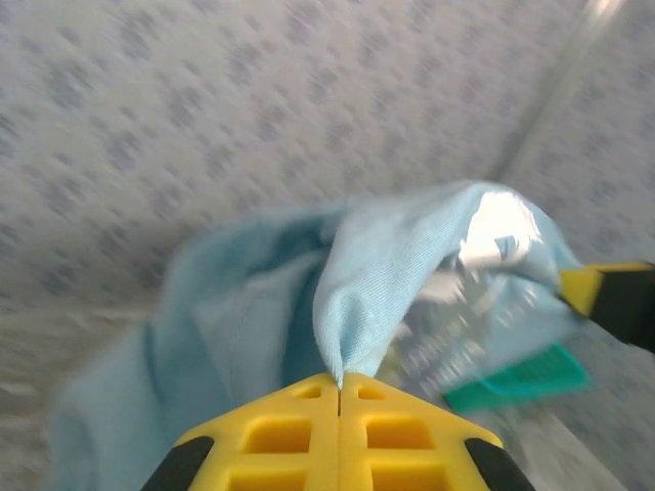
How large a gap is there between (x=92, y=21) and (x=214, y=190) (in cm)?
23.5

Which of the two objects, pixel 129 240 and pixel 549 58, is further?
pixel 549 58

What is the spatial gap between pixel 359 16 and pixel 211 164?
0.884 feet

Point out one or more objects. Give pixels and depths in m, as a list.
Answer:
- t-shirt (389,272): 0.114 m

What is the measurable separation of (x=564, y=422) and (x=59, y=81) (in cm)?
92.8

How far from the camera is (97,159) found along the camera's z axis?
18.01 inches

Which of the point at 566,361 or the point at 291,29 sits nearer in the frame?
the point at 291,29

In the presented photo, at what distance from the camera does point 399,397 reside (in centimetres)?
7.7

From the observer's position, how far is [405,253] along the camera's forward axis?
0.400 feet

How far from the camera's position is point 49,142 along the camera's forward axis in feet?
1.390

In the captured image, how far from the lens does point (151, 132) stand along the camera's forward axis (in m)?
0.470

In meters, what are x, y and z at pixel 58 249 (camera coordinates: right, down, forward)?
(-0.343, 0.004, 0.499)

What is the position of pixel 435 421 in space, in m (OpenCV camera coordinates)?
(0.018, 0.030, 0.068)

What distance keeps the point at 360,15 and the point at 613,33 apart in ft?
1.675

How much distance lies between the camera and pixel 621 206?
69.6 cm

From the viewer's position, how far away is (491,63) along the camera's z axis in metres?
0.671

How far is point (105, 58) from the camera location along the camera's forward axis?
0.404m

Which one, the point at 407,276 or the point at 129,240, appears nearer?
the point at 407,276
